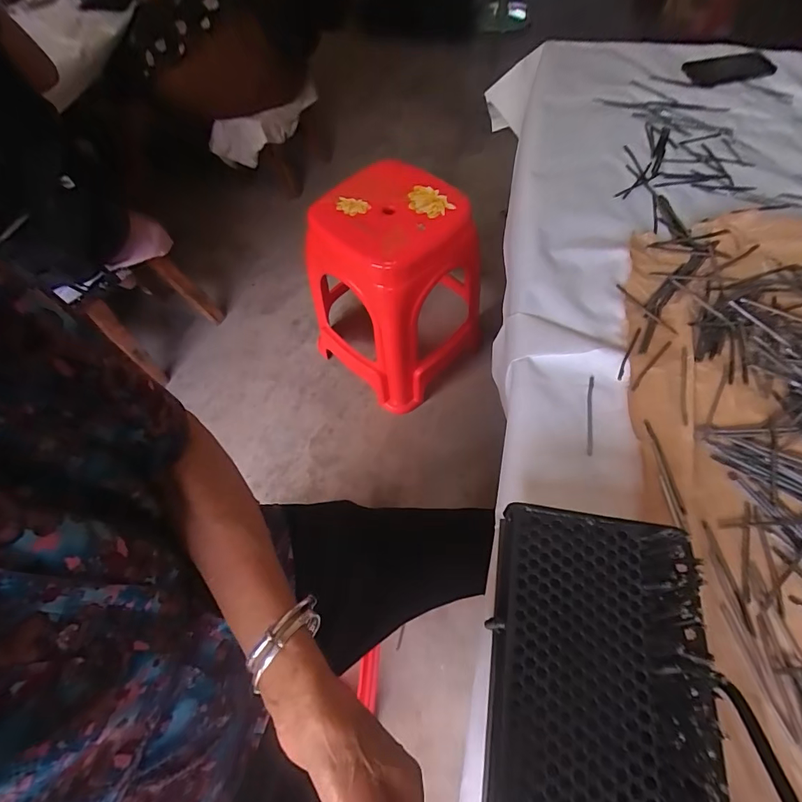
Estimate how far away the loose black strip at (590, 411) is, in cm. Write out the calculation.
Endpoints: (590, 375), (589, 456)
Physical size ≈ 9.4 cm
Size in pixels = √((590 - 589)² + (456 - 375)²) = 81 px
Focal length ≈ 420 px
Distance = focal length × physical size / size in pixels = 420 × 9.4 / 81 = 48.7 cm
